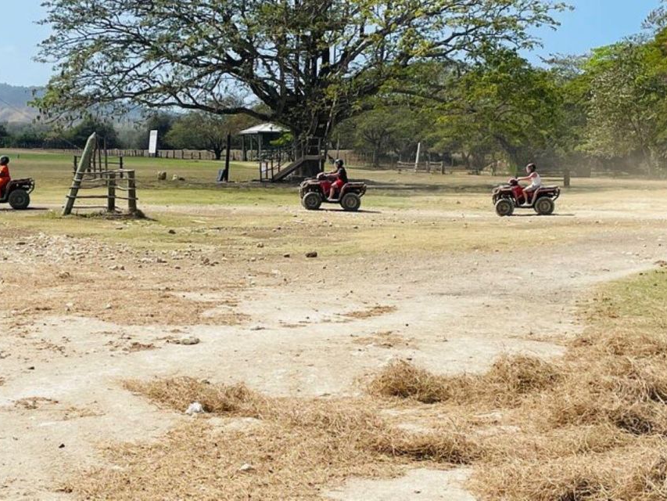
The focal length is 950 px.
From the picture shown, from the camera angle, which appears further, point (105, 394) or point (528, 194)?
point (528, 194)

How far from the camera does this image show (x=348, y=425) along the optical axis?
5747 mm

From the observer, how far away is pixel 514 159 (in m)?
69.3

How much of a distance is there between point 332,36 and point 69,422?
122 feet

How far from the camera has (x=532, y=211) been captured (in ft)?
86.8

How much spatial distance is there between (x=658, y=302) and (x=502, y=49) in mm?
32578

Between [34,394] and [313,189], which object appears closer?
[34,394]

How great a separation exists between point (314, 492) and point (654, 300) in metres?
7.12

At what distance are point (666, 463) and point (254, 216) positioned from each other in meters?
19.8

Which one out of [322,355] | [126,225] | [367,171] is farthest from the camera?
[367,171]

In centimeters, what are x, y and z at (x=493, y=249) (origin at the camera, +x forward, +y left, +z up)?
(1639, -276, 2)

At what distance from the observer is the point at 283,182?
43986mm

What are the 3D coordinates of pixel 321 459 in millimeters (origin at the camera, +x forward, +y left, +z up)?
(5250, 65, -1156)

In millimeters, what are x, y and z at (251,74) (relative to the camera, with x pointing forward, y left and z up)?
(41728, 3608, 7714)

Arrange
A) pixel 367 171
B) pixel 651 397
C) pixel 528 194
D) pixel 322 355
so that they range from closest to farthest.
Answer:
pixel 651 397, pixel 322 355, pixel 528 194, pixel 367 171

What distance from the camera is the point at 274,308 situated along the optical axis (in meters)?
10.3

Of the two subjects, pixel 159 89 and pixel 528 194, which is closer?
pixel 528 194

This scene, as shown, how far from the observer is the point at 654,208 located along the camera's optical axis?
2710cm

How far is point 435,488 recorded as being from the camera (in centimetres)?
492

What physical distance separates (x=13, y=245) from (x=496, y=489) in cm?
1300

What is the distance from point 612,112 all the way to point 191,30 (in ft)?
102

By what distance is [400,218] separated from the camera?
79.1ft

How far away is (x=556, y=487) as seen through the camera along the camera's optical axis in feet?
14.8
